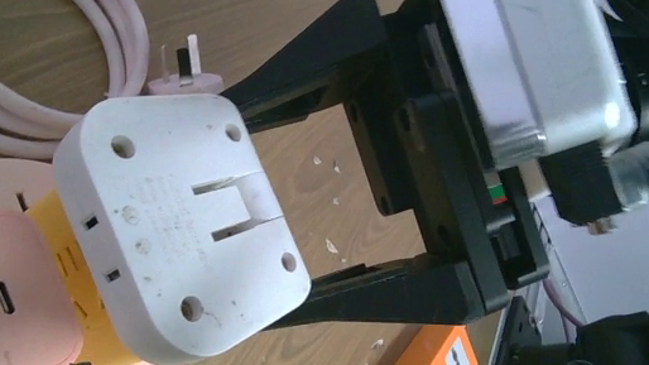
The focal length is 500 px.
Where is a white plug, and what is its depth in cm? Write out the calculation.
Pixel: (173, 210)
Edge pixels: (126, 99), (230, 346)
Span in the image = √((230 - 126)² + (346 - 99)²) = 268 px
Real span ≈ 6.3 cm
Distance from the camera = focal length × real span / span in the image = 500 × 6.3 / 268 = 11.8 cm
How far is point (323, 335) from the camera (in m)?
0.31
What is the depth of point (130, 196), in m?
0.11
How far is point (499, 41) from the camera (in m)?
0.09
